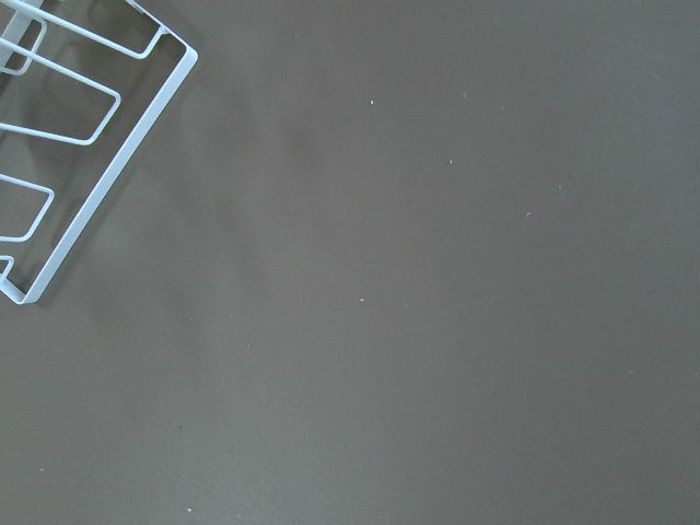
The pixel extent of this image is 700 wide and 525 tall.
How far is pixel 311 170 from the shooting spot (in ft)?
1.142

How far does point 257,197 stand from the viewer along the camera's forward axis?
13.98 inches

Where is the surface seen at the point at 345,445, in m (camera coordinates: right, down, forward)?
(-0.004, 0.124, 0.351)

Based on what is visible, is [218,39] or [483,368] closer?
[483,368]

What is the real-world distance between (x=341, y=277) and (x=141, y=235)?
0.496ft

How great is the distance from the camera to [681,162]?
0.310m

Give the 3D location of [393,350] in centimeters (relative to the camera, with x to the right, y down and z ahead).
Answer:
(2.9, 5.7, 34.3)

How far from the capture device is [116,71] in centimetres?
36.8

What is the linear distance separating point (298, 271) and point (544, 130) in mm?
185

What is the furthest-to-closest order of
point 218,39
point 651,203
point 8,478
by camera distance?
1. point 8,478
2. point 218,39
3. point 651,203

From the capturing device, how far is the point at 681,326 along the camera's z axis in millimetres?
313

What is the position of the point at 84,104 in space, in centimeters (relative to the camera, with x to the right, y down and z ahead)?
(-19.6, -11.9, 37.4)

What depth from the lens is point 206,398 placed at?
1.204 feet

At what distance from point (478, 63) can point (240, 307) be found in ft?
0.751

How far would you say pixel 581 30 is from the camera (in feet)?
1.039

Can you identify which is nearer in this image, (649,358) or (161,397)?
(649,358)

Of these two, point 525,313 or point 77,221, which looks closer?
point 525,313

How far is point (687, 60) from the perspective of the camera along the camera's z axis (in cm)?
30.7

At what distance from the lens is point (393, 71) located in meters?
0.336

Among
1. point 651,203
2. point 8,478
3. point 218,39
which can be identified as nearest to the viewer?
point 651,203

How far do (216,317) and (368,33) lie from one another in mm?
221

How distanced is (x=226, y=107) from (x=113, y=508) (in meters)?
0.309

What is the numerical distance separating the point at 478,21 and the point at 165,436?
36.0 centimetres
